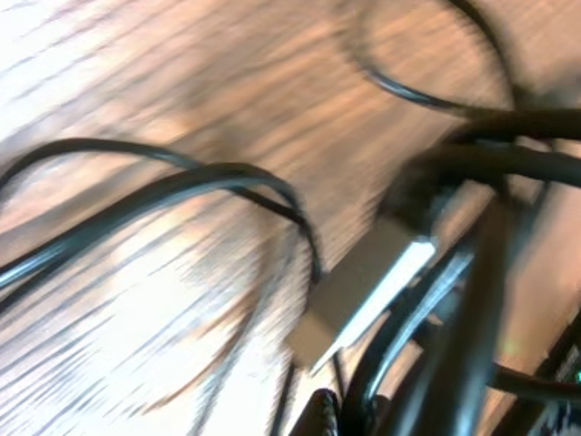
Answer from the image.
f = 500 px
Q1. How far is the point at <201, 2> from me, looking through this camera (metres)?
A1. around 0.20 metres

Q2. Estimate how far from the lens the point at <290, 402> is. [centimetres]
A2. around 27 centimetres

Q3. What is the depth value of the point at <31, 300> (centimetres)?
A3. around 19 centimetres

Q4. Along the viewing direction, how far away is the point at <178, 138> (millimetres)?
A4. around 209 millimetres

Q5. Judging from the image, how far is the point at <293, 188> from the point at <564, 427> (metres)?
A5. around 0.35 metres

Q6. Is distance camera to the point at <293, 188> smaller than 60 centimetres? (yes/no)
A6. yes

